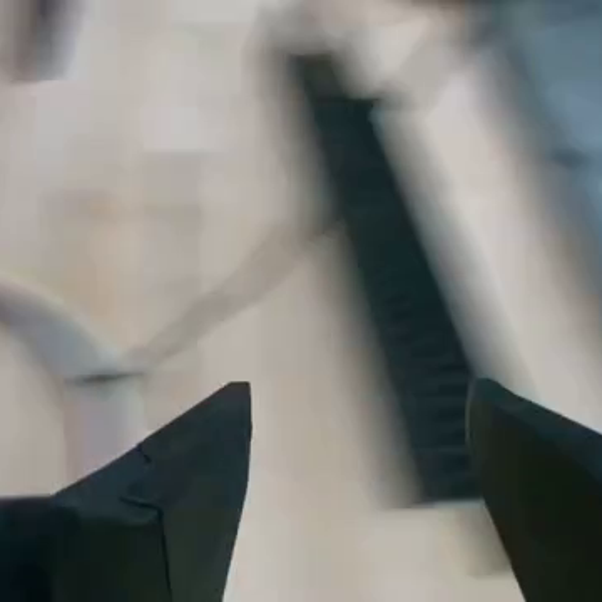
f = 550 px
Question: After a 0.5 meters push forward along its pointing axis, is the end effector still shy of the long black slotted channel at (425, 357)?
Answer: No

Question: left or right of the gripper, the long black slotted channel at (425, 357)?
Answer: Right

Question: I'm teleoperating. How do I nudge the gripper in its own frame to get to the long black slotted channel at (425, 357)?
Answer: Right by 0.071 meters, then down by 0.109 meters, then forward by 0.242 meters

